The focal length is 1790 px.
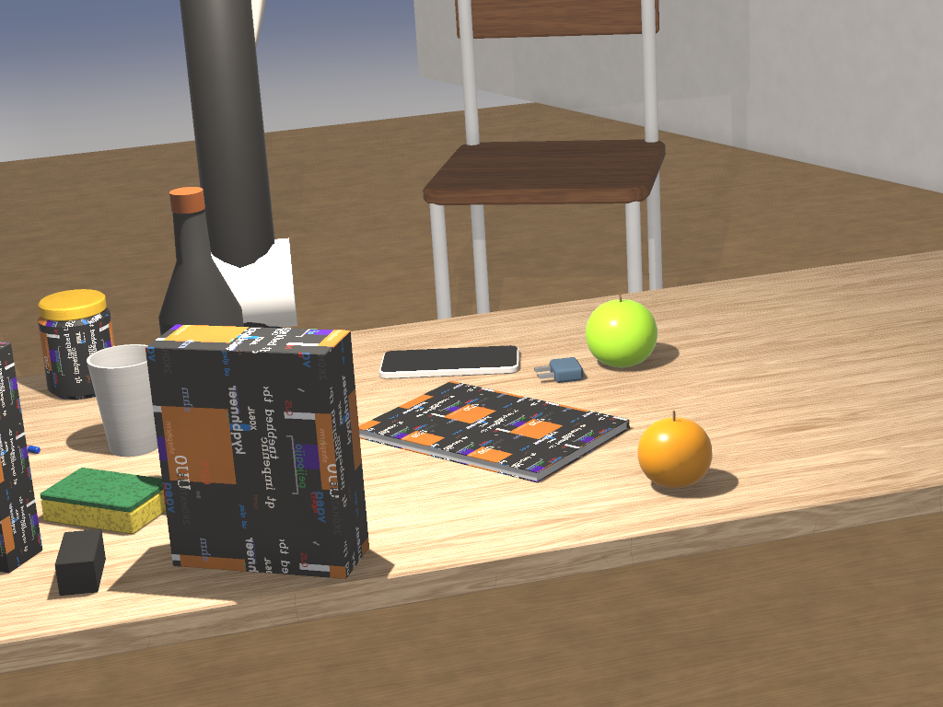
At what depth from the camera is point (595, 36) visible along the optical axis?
6.106 metres

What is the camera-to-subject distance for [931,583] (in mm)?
2785

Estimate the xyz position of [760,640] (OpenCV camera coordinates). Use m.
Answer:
(0.426, 0.423, 2.647)

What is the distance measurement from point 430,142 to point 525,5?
7.519 ft

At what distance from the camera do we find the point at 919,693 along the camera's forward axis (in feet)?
8.131

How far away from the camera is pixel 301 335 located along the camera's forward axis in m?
1.508

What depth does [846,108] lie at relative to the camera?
5.195 meters

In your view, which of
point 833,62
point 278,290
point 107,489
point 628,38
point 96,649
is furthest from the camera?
point 628,38

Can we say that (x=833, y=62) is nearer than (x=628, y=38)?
Yes

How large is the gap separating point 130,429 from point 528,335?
1.692ft

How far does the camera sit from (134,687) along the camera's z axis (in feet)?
8.622

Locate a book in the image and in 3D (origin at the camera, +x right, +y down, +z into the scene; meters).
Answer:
(494, 430), at (0.023, 0.077, 1.798)

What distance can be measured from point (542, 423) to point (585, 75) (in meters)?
4.528

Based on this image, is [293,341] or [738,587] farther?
[738,587]

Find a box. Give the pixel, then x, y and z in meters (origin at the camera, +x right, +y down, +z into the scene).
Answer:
(260, 448), at (-0.177, 0.080, 1.506)

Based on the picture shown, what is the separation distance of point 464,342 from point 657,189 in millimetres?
1747

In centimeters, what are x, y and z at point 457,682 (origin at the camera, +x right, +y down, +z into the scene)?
(-2.1, 47.4, 258.4)

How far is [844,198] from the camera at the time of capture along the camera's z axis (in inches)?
195.92

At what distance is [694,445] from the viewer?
163.2cm
